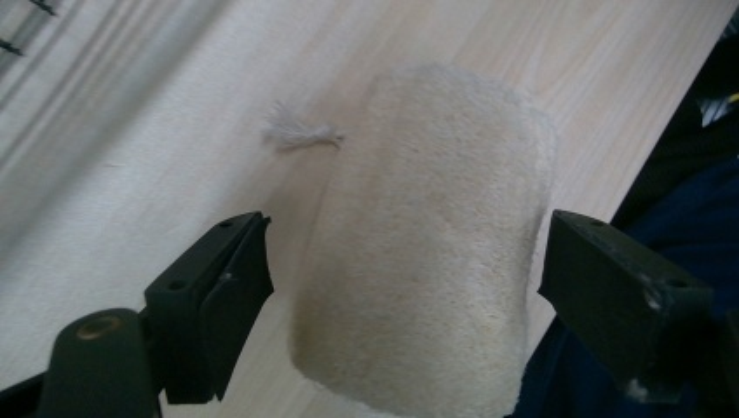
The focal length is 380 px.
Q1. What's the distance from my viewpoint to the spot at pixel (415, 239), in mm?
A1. ~84mm.

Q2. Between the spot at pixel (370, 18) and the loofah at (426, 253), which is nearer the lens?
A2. The loofah at (426, 253).

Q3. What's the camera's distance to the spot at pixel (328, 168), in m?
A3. ~0.135m.

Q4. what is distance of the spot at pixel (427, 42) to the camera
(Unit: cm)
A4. ~14.2cm.

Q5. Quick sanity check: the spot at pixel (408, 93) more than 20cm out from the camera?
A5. No.

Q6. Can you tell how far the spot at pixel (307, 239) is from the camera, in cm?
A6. ~13.5cm.

